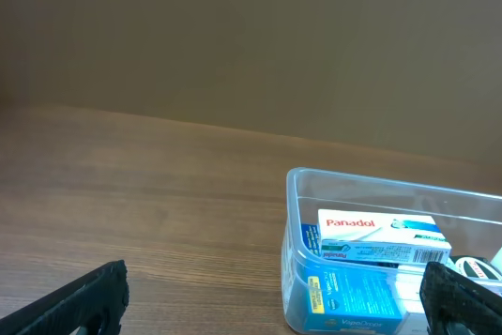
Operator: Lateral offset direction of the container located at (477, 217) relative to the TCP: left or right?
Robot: right
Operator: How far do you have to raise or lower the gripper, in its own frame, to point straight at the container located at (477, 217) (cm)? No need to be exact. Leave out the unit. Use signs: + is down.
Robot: 13
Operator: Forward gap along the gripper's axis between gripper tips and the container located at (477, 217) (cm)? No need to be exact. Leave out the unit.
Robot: 21
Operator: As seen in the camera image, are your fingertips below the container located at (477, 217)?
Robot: yes
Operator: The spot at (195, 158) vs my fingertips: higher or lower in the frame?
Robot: higher
